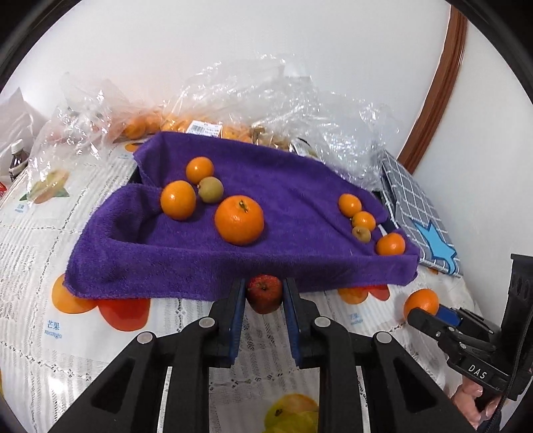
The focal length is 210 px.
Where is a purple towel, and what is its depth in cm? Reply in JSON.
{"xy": [222, 269], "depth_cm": 12.6}
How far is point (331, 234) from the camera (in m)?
0.238
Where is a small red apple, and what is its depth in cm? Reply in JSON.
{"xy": [264, 294], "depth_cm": 10.9}
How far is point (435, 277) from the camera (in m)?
0.258
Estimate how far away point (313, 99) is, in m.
0.321
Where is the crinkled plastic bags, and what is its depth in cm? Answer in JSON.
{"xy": [273, 97], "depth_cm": 34.1}
